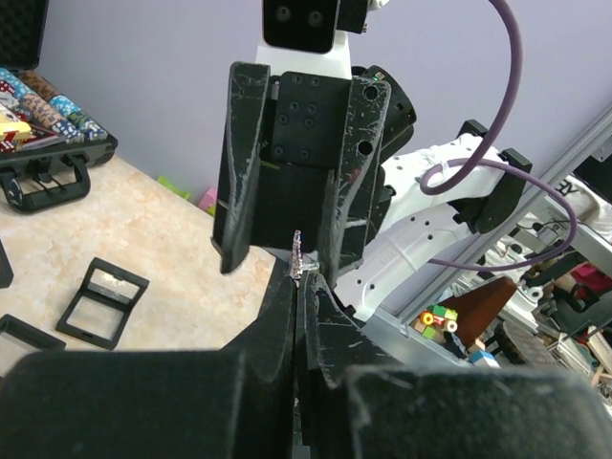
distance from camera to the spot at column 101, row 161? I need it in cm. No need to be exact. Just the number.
73
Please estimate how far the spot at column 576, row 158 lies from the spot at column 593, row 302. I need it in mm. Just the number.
3053
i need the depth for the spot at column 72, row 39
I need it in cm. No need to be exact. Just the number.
75
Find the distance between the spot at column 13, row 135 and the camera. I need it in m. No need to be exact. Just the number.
0.57
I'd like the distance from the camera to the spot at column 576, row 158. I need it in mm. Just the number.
756
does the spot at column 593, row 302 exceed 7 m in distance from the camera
no
